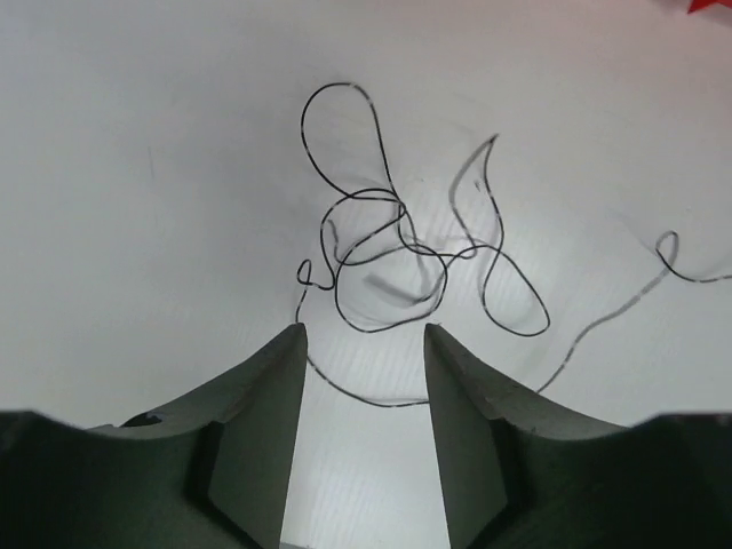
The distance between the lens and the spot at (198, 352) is 27.4 cm.
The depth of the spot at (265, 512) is 9.2 cm.
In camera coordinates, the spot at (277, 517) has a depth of 10.3 cm.
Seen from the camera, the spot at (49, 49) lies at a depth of 23.1 cm.
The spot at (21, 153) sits 24.1 cm from the camera.
